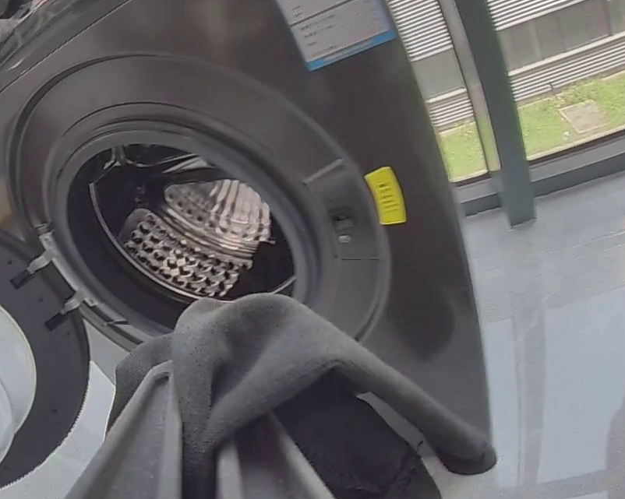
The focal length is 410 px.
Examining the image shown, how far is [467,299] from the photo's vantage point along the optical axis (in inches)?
16.14

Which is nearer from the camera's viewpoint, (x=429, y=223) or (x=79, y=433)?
(x=429, y=223)

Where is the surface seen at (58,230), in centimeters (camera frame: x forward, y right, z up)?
(44.8, -31.7, 1.2)

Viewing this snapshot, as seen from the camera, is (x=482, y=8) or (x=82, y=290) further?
(x=482, y=8)

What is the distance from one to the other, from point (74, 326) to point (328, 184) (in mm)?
402

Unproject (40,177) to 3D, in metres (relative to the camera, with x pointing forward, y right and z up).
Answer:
(0.399, -0.315, 0.074)

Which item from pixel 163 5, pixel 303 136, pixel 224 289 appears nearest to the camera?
pixel 163 5

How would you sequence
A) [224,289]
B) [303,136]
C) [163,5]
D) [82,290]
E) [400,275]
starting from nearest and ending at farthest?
[163,5], [303,136], [400,275], [82,290], [224,289]

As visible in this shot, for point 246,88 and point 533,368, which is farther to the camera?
point 533,368

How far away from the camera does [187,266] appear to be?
2.093ft

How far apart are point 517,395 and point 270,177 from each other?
0.564m

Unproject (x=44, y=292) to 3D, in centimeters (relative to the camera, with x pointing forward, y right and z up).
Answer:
(45.8, -34.1, -7.2)

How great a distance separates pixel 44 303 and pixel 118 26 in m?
0.381

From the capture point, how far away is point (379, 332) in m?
0.451

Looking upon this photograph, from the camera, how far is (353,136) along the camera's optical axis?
31.7cm

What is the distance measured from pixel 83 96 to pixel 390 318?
1.250 ft

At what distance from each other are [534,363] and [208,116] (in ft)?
2.183

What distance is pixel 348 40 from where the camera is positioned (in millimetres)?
269

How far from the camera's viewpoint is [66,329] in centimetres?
49.0

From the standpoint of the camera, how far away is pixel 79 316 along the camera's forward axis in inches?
20.45

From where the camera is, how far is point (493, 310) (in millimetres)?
802

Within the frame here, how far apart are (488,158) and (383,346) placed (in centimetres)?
66.3

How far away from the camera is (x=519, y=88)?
2.937ft
